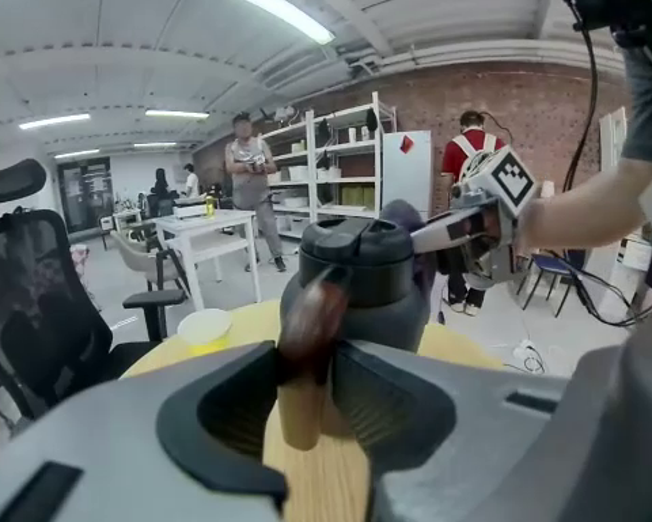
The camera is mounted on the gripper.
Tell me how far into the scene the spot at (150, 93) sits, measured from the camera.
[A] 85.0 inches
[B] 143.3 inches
A
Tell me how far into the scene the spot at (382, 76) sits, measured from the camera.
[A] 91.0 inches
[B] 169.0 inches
A
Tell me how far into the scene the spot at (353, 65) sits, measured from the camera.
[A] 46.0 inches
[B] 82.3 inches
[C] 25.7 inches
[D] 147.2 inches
B
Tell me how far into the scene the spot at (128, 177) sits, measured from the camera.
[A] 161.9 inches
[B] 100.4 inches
A
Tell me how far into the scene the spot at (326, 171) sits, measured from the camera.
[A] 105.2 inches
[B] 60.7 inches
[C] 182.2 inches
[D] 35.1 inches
A
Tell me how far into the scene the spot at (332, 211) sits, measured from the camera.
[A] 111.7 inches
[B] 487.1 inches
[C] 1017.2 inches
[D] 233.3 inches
A
